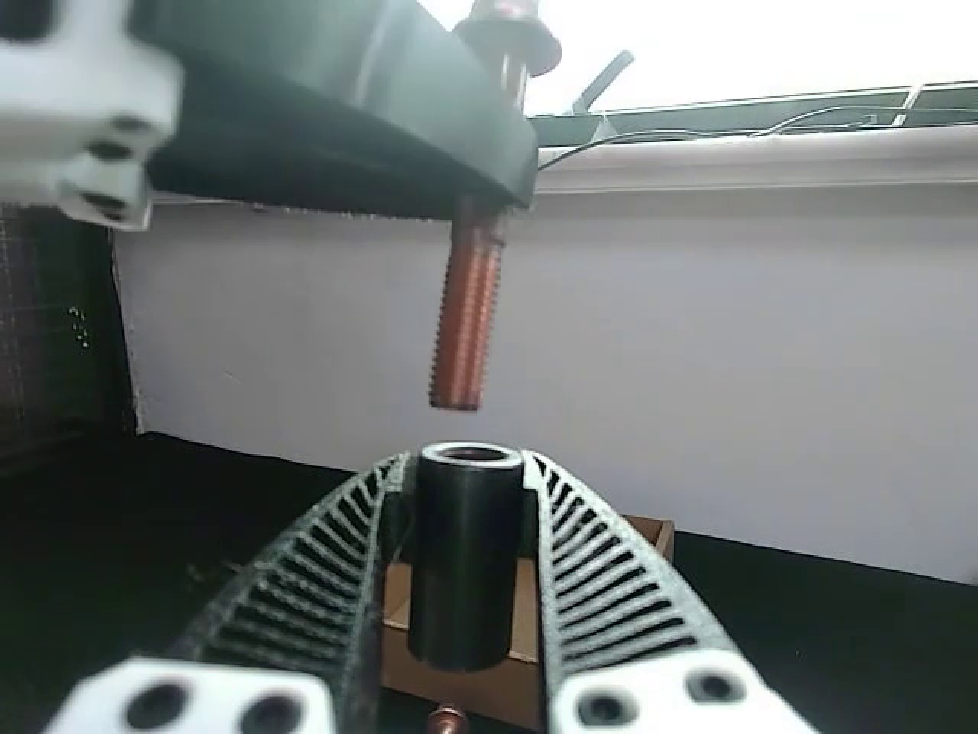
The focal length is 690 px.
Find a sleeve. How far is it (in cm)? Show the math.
Location: (465, 558)
Edges: (448, 671), (475, 443)
Span in pixels = √((475 - 448)² + (671 - 443)²) = 230 px
Real span ≈ 4.0 cm
Depth = focal length · real span / span in pixels = 690 · 4.0 / 230 = 12.0 cm
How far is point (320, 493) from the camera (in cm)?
62.1
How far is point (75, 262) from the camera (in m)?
0.713
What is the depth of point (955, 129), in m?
0.363
